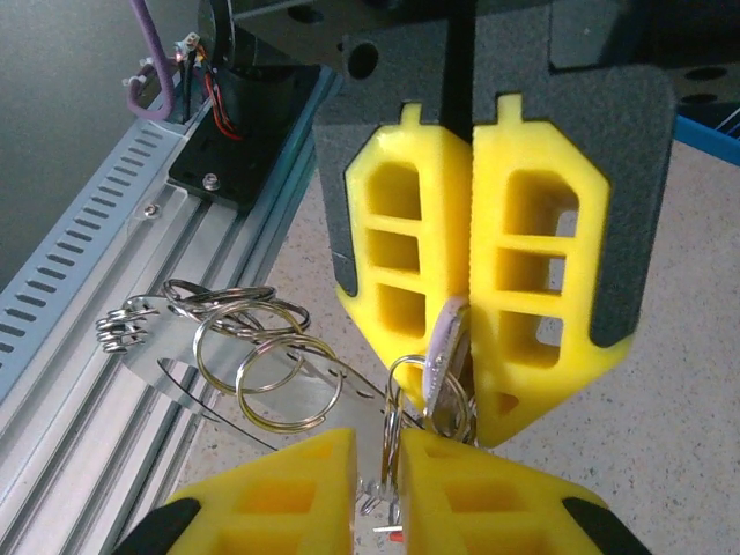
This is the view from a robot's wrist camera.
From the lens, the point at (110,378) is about 28.6 centimetres away.
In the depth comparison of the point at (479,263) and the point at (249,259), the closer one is the point at (479,263).
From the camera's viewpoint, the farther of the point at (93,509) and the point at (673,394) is the point at (673,394).
